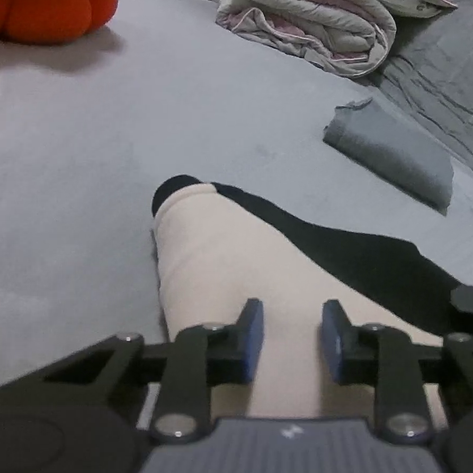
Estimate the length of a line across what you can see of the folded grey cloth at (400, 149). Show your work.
True span ≈ 20.3 cm
Edges: (335, 109), (452, 182)
Apparent span = √((452 − 335)² + (182 − 109)²) = 138 px
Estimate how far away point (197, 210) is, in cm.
20.1
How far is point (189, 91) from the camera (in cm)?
47.5
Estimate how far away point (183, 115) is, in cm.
40.8
